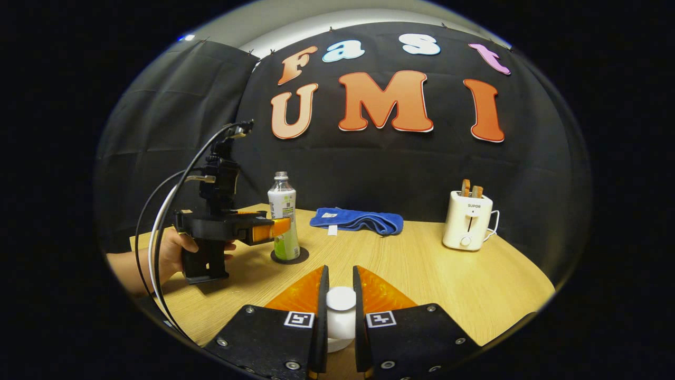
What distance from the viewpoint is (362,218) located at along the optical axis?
22.57 inches

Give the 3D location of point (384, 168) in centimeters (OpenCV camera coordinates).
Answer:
(18.4, -9.6, 63.5)

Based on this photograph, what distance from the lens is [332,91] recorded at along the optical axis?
0.658 m

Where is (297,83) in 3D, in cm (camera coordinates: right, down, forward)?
(-21.6, -66.0, 73.2)

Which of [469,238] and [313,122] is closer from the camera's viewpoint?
[469,238]

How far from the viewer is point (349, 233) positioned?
55.6cm

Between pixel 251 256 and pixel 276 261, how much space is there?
7.5 cm

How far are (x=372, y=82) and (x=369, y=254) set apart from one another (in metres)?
0.735

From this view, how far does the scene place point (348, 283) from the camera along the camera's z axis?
278 millimetres

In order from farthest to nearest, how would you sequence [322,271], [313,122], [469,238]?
1. [313,122]
2. [469,238]
3. [322,271]

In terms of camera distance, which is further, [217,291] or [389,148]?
[389,148]

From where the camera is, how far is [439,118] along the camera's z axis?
49.5 cm

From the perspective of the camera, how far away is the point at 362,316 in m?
0.070

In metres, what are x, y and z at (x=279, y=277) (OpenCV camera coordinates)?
(-0.117, 0.200, 0.286)

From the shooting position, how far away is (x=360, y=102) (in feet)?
2.036

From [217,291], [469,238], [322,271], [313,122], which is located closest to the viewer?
[322,271]

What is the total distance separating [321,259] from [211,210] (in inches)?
10.91

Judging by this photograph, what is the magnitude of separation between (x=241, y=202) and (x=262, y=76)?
3.301 ft

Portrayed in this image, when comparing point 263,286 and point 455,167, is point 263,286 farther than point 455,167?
No

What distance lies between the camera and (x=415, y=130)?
551mm

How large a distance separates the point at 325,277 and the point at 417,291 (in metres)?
0.226

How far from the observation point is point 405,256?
0.377 metres

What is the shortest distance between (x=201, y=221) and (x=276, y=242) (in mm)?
228
